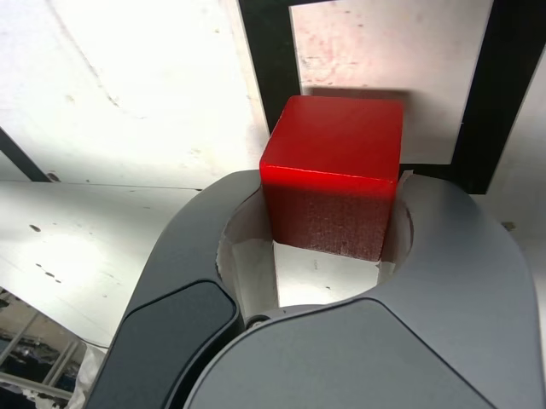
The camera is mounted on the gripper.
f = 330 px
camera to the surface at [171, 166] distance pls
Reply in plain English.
In camera coordinates, the surface at [171, 166] has a depth of 0.191 m.
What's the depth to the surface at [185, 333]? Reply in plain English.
The estimated depth of the surface at [185, 333] from the camera is 0.065 m.
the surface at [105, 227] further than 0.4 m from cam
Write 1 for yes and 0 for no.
0
